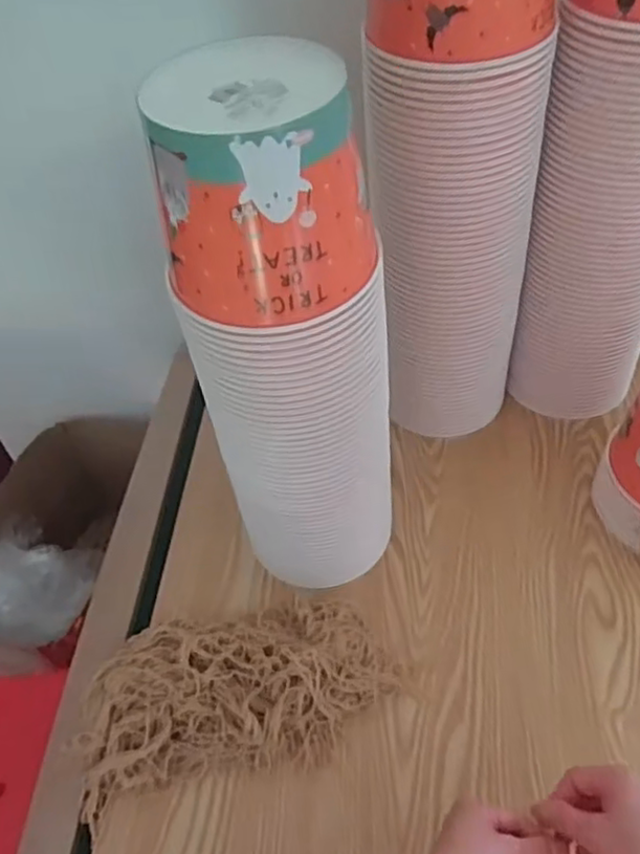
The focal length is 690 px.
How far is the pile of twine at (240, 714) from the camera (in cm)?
67.0
